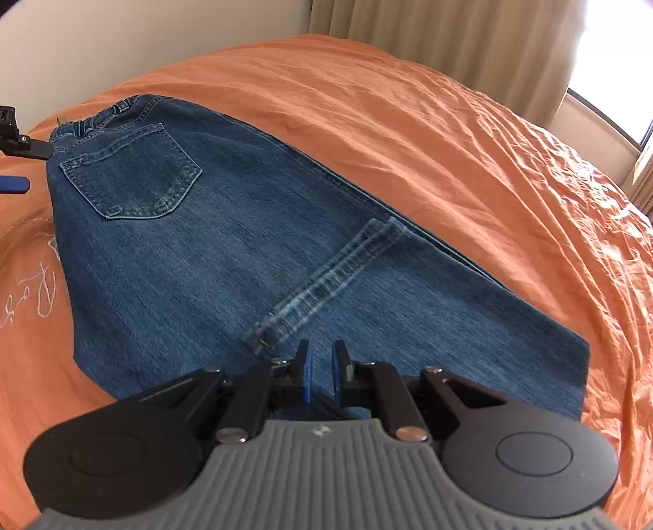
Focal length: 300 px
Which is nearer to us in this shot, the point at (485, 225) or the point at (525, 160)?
point at (485, 225)

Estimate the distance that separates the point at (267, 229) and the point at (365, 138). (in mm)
223

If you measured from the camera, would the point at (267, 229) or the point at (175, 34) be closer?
point at (267, 229)

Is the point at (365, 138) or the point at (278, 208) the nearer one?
point at (278, 208)

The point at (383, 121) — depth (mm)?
433

